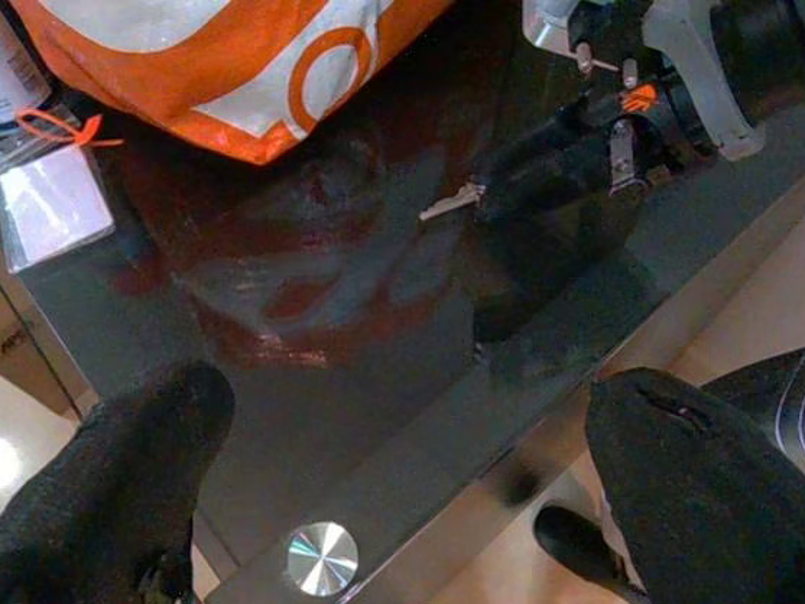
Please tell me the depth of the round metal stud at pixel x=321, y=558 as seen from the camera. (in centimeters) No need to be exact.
Approx. 22 cm.

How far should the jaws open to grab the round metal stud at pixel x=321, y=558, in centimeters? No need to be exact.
Approx. 3 cm.

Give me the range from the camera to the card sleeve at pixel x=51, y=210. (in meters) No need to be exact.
Approx. 0.31 m.

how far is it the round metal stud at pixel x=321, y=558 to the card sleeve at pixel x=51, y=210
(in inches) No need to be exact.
Approx. 9 in.

